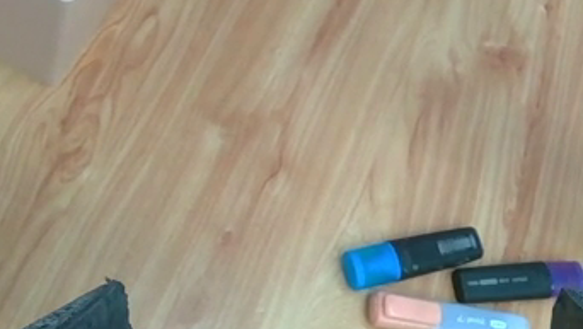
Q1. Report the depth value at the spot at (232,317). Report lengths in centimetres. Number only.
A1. 43.3

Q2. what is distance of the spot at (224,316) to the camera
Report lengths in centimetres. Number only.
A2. 43.1

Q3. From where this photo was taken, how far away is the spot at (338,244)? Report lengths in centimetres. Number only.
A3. 47.7

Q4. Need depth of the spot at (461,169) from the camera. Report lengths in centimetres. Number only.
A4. 53.9

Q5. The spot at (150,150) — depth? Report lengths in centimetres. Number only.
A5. 45.7

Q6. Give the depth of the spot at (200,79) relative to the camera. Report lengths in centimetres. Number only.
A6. 49.0

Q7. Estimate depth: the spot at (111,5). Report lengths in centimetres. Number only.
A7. 48.0

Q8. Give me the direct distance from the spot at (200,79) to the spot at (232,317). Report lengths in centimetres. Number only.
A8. 15.8

